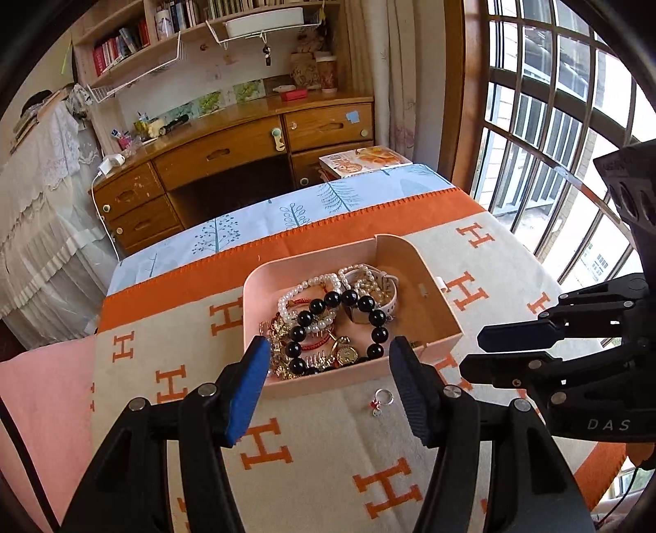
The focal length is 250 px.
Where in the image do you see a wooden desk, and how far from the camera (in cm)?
(230, 156), 77.3 cm

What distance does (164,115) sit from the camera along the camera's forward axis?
0.910 m

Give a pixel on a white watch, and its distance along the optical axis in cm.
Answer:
[386, 295], 24.5 cm

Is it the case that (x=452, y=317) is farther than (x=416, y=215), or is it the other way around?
(x=416, y=215)

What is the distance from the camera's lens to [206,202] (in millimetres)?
1087

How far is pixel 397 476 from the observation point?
15.2cm

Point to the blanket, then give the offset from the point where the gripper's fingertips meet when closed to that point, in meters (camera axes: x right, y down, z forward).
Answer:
[287, 451], offset (-0.033, 0.112, 0.046)

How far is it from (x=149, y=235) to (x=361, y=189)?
37.00 inches

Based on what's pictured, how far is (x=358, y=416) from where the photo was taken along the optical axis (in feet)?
0.629

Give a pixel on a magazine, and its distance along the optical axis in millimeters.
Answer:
[365,158], 712 millimeters

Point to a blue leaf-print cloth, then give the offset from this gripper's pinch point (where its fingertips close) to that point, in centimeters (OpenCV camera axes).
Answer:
(287, 213), offset (-6.1, -13.7, 25.7)

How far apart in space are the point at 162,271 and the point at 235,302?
6.47 inches

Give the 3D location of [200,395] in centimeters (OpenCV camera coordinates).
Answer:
(-4.2, 3.9, 7.0)

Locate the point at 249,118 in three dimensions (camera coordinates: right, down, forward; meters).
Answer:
(-0.257, -0.535, 0.693)

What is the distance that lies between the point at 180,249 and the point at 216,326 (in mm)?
188

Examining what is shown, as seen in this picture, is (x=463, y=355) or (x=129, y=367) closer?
(x=463, y=355)

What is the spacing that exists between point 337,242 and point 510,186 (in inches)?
50.36

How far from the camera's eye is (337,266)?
0.912ft

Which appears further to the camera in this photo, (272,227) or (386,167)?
(386,167)

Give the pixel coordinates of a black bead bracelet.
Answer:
(328,324)

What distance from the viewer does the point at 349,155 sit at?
73.6 centimetres

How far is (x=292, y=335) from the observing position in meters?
0.221

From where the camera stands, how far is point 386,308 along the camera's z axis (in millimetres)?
225
